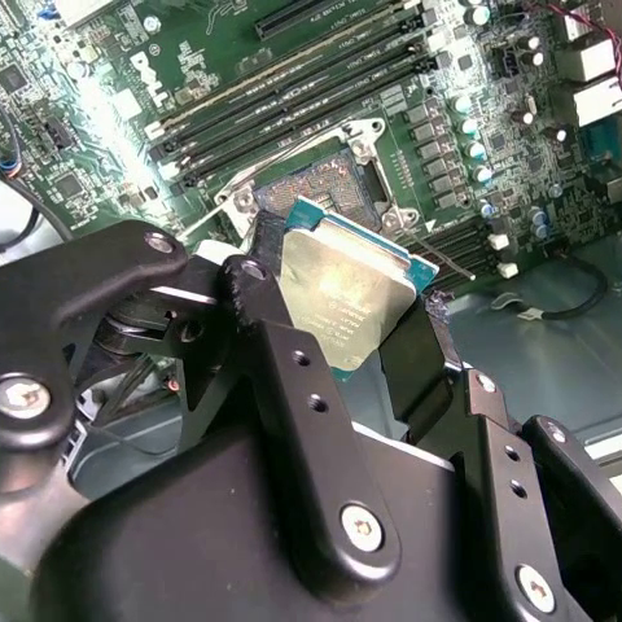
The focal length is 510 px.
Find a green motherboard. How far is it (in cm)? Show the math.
Location: (182, 115)
Edges: (23, 145), (592, 145)
Size in the image = 592 − 23 = 569 px
Actual size ≈ 31.2 cm
Depth = focal length × actual size / size in the image = 510 × 31.2 / 569 = 28.0 cm
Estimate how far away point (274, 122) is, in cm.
27.2
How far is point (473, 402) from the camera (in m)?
0.110
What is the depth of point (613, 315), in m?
0.256
